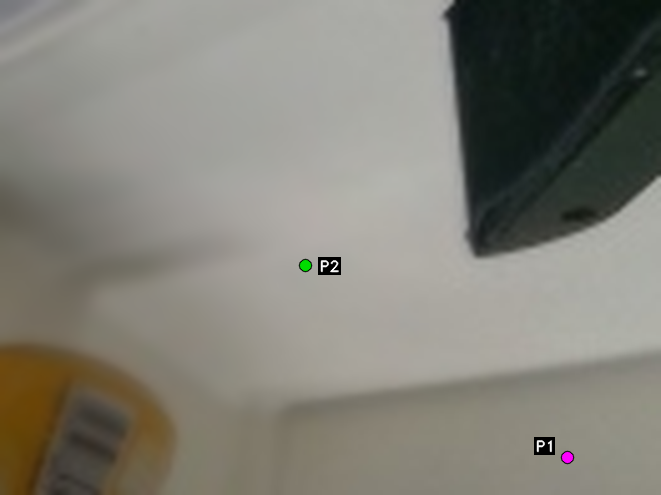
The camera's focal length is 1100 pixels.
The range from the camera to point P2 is 31.5 cm.
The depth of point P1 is 33.0 cm.
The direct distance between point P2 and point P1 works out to 9.3 cm.
